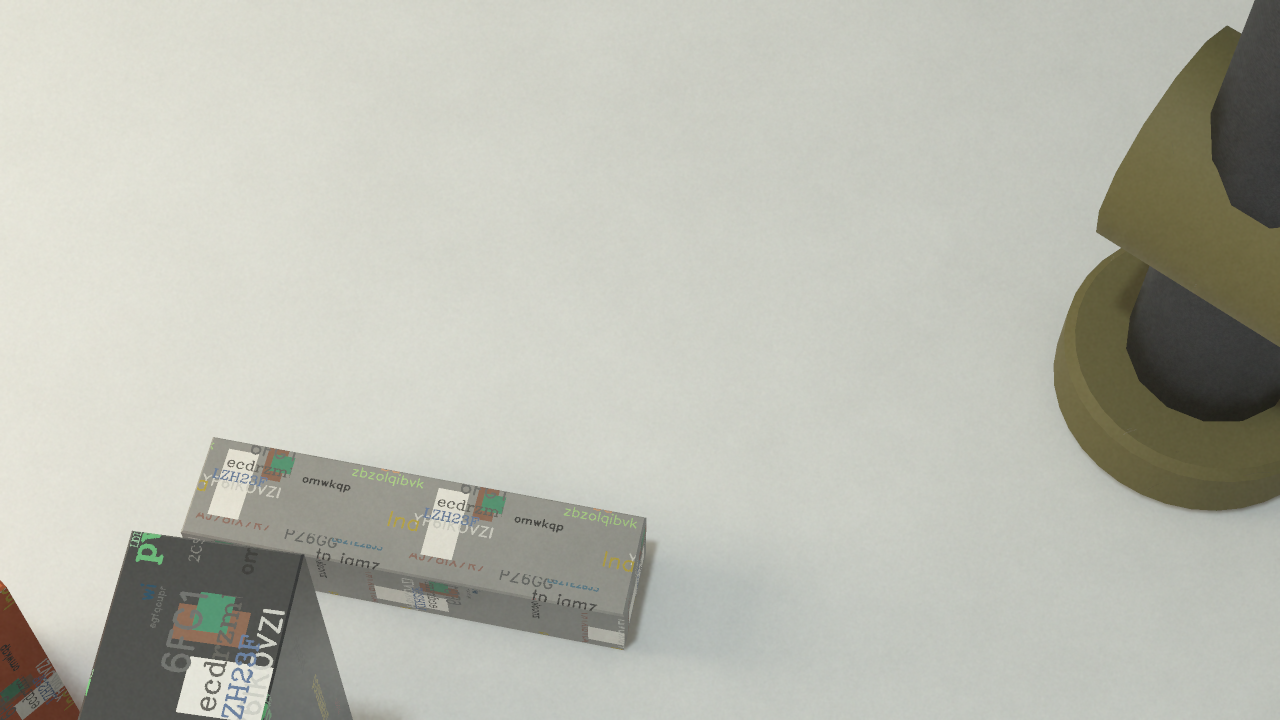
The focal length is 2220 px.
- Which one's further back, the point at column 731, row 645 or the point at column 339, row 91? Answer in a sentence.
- When the point at column 731, row 645 and the point at column 339, row 91 are compared by camera distance, the farther is the point at column 339, row 91.
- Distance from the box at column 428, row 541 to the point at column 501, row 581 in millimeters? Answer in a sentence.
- The point at column 501, row 581 and the box at column 428, row 541 are 35 mm apart.
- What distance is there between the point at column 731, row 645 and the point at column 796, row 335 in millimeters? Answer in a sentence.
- Between the point at column 731, row 645 and the point at column 796, row 335, the distance is 152 mm.
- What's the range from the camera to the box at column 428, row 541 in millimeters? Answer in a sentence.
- Looking through the camera, the box at column 428, row 541 is about 897 mm away.
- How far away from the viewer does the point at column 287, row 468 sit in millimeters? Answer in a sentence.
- From the lens, the point at column 287, row 468 is about 913 mm away.
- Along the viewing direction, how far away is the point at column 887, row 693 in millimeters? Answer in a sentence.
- The point at column 887, row 693 lies at roughly 904 mm from the camera.
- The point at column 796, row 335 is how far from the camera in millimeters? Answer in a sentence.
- The camera sees the point at column 796, row 335 at a depth of 988 mm.
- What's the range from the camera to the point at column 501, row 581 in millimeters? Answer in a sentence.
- In this image, the depth of the point at column 501, row 581 is roughly 888 mm.
